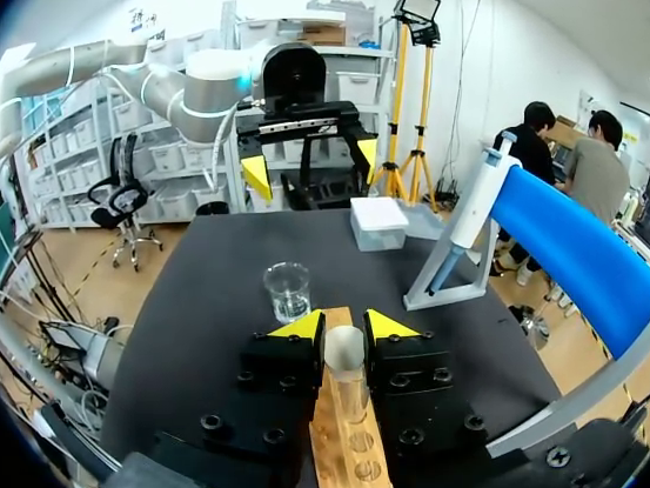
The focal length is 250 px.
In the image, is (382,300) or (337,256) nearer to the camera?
(382,300)

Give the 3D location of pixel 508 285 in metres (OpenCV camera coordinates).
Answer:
(1.285, 0.324, 1.395)

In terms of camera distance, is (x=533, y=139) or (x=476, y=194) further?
(x=533, y=139)

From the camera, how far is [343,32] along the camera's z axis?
4.453ft

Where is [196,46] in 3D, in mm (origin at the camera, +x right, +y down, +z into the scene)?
(-964, -1359, 1166)

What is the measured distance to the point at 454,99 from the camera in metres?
1.872

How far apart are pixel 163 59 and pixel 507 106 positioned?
3.345 m

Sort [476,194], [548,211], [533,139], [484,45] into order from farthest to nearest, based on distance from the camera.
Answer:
[484,45], [533,139], [476,194], [548,211]

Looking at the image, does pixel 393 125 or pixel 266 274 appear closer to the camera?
pixel 266 274

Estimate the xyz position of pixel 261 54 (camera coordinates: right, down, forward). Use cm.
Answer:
(-10.8, -29.2, 29.7)

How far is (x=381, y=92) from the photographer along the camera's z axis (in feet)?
5.604

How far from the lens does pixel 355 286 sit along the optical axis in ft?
1.449

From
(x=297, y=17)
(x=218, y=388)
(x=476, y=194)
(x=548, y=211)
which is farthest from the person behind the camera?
(x=297, y=17)

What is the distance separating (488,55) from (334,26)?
1.660 meters

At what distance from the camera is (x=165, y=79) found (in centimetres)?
33.2

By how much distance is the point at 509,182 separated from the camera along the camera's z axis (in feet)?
0.699

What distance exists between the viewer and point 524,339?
29.8cm

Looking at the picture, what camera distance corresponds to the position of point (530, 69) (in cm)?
156.6

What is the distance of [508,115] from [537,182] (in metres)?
2.896

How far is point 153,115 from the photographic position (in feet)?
4.571

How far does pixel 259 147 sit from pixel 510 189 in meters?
0.266

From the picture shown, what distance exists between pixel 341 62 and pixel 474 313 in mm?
2054

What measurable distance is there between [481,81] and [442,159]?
3.254ft
